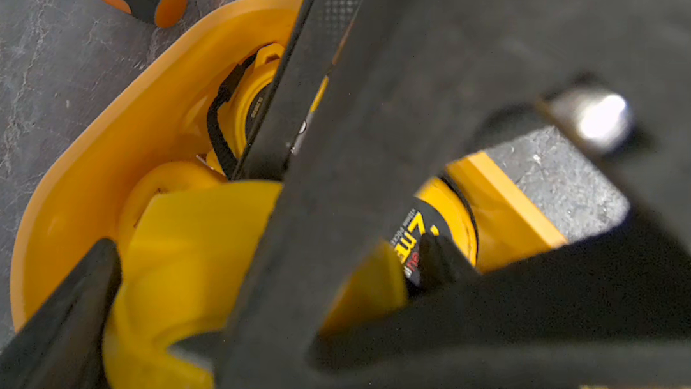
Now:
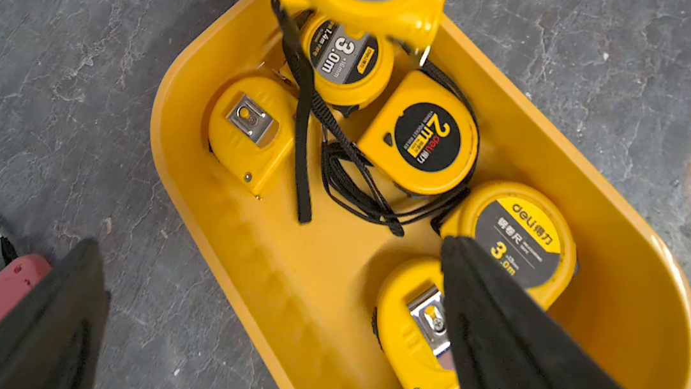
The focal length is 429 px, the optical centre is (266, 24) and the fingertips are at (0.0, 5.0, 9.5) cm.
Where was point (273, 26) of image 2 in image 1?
[199, 88]
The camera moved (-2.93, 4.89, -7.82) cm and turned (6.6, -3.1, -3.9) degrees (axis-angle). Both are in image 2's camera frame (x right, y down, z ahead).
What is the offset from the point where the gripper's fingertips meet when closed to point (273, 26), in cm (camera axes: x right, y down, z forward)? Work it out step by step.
Same point in image 1: (199, 88)
Lens distortion: small
Without the rotation = (199, 88) rotated by (-6.6, 3.1, 3.9) degrees = (215, 135)
Disparity in y = 135 - 26 = 109 px
Pixels from centre = 135 - 24 = 111 px
Depth = (focal length * move down - pixels from centre * move ahead) / disparity = (429 * 4.89 - 111 * (-7.82)) / 109 = (2097.81 - (-868.02)) / 109 = 2965.83 / 109 = 27.2 cm
Right of the camera = (x - centre x) * depth / focal length = (273 - 266) * 27.2 / 429 = 0.4 cm
Down from the camera = (y - centre y) * depth / focal length = (26 - 24) * 27.2 / 429 = 0.1 cm
Offset = (right, down, depth) - fingertips = (0.4, 0.1, 27.2) - (0.0, 5.0, 9.5) = (0.4, -4.9, 17.7) cm
Would closing now pinch that exact spot? no
